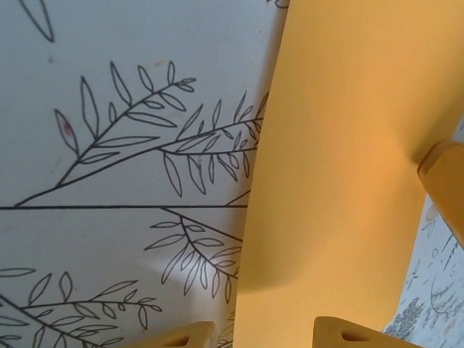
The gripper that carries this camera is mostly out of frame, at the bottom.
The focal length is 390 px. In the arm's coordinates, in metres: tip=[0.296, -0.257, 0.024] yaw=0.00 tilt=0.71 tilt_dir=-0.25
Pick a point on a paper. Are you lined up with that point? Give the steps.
Paper: pixel (371, 102)
Where the gripper would land, going straight down: (231, 303)
Gap right in the picture ≈ 0.047 m
Gap up in the picture ≈ 0.042 m
Picture right, in the arm's axes = (cos(yaw), sin(yaw)) = (cos(0.00), sin(0.00)) = (1.000, 0.000)
Picture up, in the arm's axes = (-sin(yaw), cos(yaw)) = (0.000, 1.000)
Move = gap right * picture right + gap up * picture up = 0.047 * (1.000, 0.000) + 0.042 * (0.000, 1.000) = (0.047, 0.042) m
Goal = tip + move = (0.296, -0.257) + (0.047, 0.042) = (0.343, -0.215) m
Length of the move = sqrt(0.047^2 + 0.042^2) = 0.063 m
Lined up (within 0.02 m)? 0.063 >= 0.02, so no
